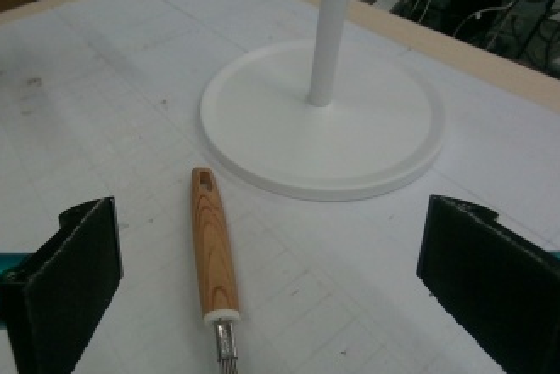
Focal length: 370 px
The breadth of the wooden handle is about 1.9 cm.
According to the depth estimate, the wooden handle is 21.0 cm from the camera.
